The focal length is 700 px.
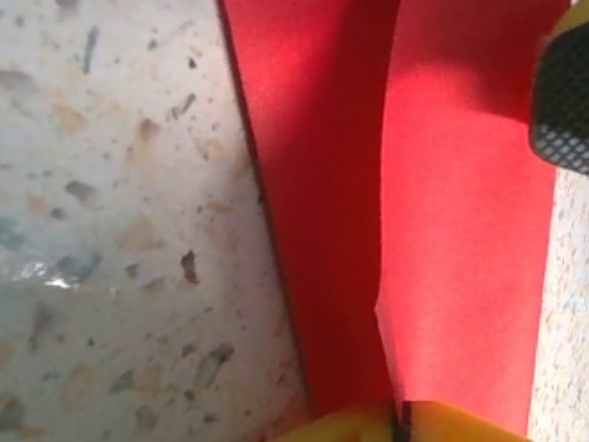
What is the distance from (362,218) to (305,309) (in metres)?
0.013

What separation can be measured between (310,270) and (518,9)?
0.063 metres

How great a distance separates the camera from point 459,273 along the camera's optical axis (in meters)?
0.118

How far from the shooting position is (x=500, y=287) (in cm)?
13.2

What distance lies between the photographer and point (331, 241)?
8.4 cm

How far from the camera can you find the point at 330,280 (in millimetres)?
86

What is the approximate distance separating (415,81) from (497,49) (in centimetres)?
2.5

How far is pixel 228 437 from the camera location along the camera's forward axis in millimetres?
81

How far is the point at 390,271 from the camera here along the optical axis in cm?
10.1

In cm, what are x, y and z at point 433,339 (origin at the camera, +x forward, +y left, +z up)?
(11.6, -2.3, -2.0)

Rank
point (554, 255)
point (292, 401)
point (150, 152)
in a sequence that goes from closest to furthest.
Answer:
point (150, 152)
point (292, 401)
point (554, 255)

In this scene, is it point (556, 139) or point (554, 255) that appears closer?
point (556, 139)

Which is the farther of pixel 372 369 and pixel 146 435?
pixel 372 369

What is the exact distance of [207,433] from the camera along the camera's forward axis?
7.8 centimetres

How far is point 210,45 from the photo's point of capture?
6.8cm

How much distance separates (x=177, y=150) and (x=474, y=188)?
6.3 centimetres

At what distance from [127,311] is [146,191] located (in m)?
0.011

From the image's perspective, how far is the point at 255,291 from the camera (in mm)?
80

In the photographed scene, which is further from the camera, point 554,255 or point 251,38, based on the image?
point 554,255

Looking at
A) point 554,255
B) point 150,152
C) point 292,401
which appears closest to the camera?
point 150,152

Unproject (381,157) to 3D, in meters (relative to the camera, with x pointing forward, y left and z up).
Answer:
(0.092, -0.012, 0.008)

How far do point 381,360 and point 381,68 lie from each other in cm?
3.9

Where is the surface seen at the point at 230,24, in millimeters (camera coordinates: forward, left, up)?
(68, 6, 19)
